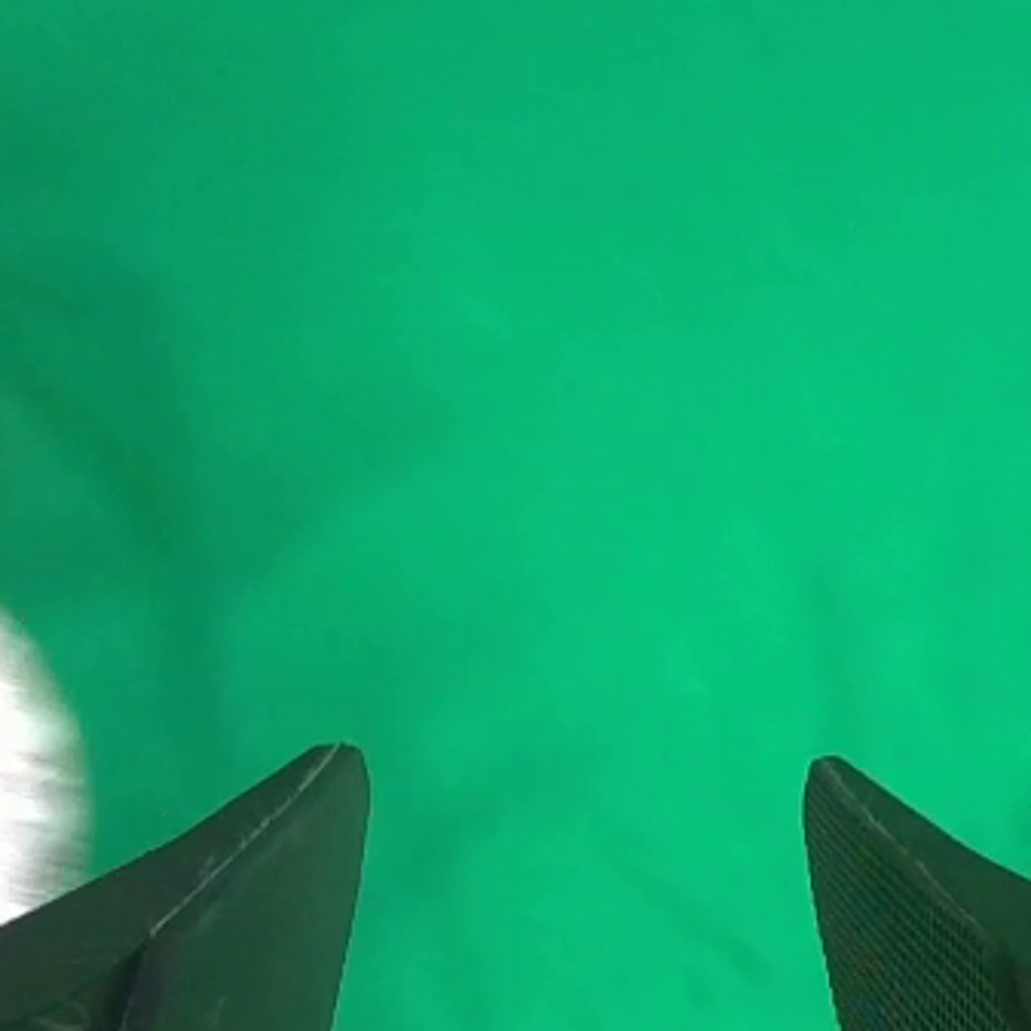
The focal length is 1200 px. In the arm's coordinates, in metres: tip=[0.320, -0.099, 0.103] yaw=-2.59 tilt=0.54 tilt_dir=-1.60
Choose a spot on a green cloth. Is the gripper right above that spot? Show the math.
Green cloth: at (604, 359)
Spot straight below the gripper: (433, 542)
Gap right in the picture ~ 0.032 m
Gap up in the picture ~ 0.033 m
Picture right, in the arm's axes = (cos(yaw), sin(yaw)) = (cos(-2.59), sin(-2.59)) = (-0.852, -0.524)
Picture up, in the arm's axes = (-sin(yaw), cos(yaw)) = (0.524, -0.852)
Move = gap right * picture right + gap up * picture up = 0.032 * (-0.852, -0.524) + 0.033 * (0.524, -0.852) = (-0.010, -0.045) m
New position = tip + move = (0.320, -0.099) + (-0.010, -0.045) = (0.310, -0.144) m
Distance to move = sqrt((-0.010)**2 + (-0.045)**2) = 0.046 m
Lined up (within 0.02 m)? 0.046 >= 0.02, so no
